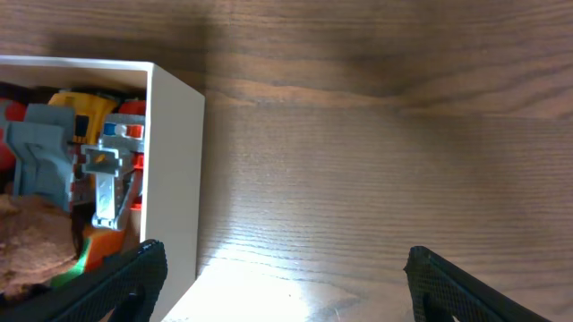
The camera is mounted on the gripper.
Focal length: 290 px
State whether the brown plush appears left or right of the gripper. Return JSON.
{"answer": "left"}
How far ahead of the fingertips, along the approach axis, is the brown plush, in centimeters? Return JSON.
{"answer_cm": 7.7}
